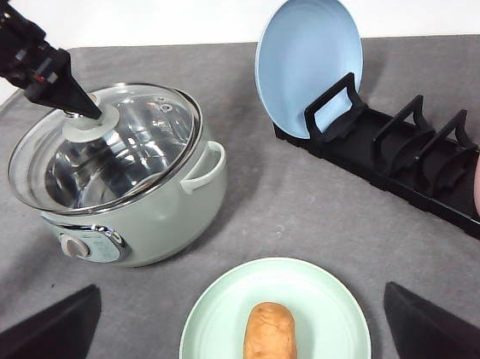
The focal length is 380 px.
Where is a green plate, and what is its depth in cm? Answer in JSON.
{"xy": [218, 342], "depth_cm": 43.4}
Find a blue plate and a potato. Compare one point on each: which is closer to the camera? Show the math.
Blue plate: at (311, 63), depth ~ 58.2 cm
Potato: at (271, 349), depth ~ 37.1 cm
Compare the depths: 37.1 < 58.2
Closer: potato
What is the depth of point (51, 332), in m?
0.091
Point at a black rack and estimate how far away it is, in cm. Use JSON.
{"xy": [388, 153], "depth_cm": 54.2}
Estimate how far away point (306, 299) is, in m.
0.444
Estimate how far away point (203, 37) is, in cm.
89.9
